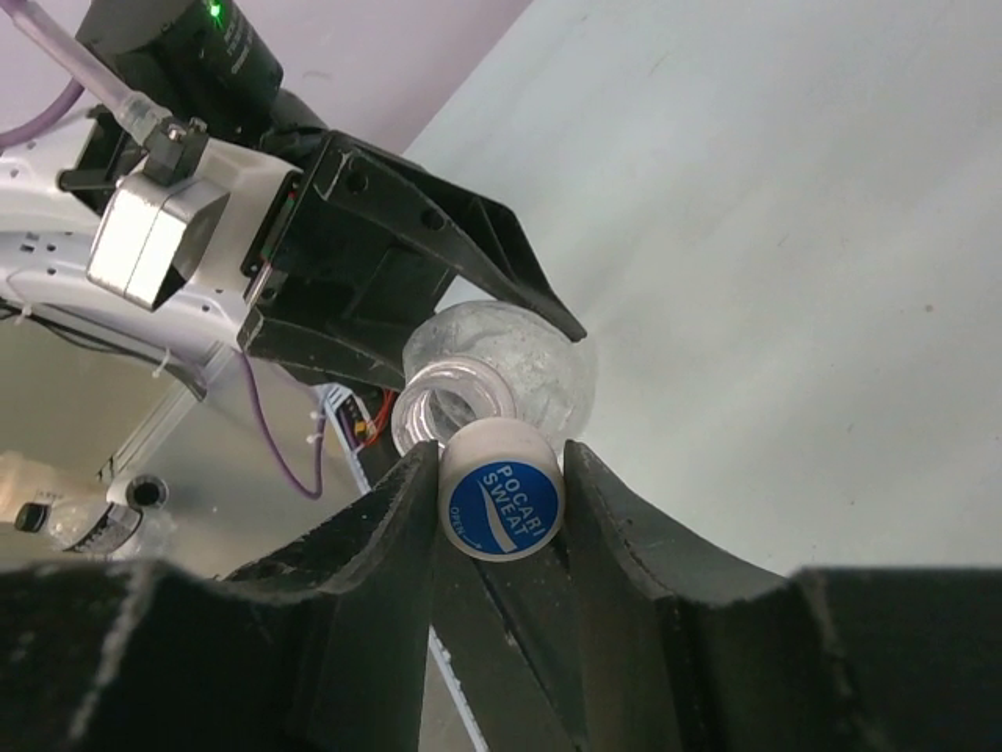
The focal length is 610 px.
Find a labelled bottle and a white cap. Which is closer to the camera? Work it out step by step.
Labelled bottle: at (467, 383), depth ≈ 17.9 cm
White cap: at (498, 477), depth ≈ 13.2 cm
Depths: 13.2 < 17.9
Answer: white cap
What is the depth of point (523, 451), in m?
0.132
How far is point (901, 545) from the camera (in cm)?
32.8
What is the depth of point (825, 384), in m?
0.380
